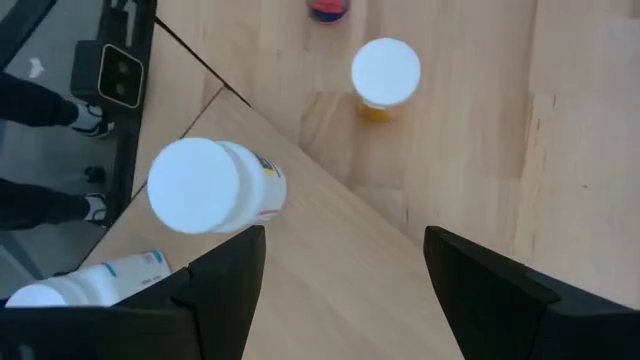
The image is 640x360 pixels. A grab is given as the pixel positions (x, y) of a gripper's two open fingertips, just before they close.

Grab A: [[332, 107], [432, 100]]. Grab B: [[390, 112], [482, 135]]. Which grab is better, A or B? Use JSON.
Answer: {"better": "A", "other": "finger_hits_object"}

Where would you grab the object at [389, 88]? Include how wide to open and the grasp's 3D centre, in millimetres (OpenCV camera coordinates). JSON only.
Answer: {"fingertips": [[337, 77], [425, 98]], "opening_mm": 67, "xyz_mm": [47, -70, 239]}

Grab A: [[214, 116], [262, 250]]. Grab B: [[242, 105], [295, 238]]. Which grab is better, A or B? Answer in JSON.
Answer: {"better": "A", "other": "slips"}

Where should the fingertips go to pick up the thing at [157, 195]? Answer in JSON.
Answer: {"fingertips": [[214, 248], [227, 122]]}

